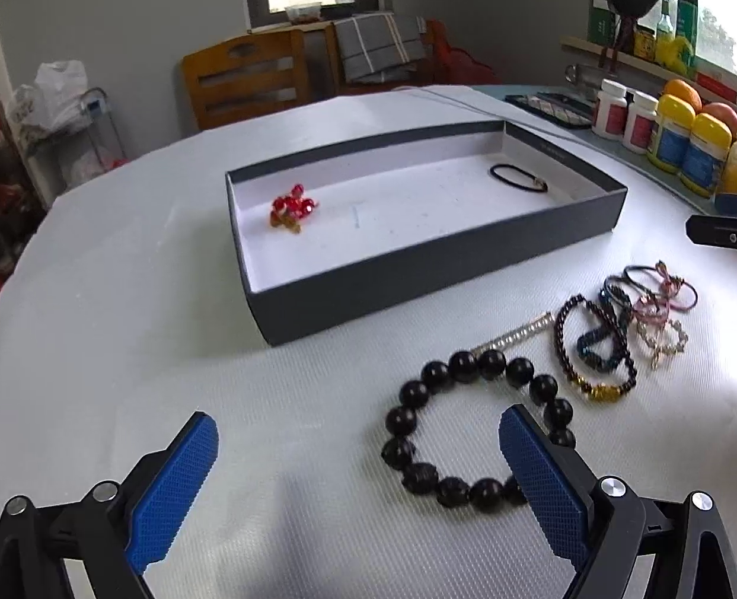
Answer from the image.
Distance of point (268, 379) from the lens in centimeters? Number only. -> 18.2
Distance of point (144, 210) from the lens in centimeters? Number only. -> 34.1
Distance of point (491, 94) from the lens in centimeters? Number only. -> 59.1
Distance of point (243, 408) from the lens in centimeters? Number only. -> 17.0
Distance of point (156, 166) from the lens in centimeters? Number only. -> 44.2
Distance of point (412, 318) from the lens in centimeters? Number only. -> 20.6
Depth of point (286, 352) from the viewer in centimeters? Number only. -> 19.4
